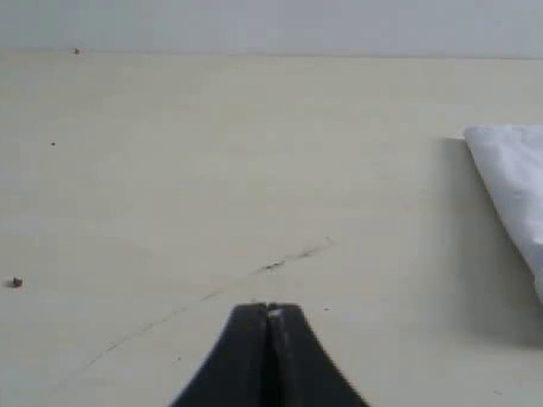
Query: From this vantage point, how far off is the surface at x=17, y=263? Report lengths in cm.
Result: 38.7
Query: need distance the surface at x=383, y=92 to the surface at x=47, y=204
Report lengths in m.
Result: 0.346
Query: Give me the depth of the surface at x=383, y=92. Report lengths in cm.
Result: 60.0
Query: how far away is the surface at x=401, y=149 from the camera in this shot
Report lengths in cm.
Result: 51.0
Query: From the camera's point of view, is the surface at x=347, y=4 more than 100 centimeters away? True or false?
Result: false
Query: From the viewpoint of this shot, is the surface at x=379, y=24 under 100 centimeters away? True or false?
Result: true
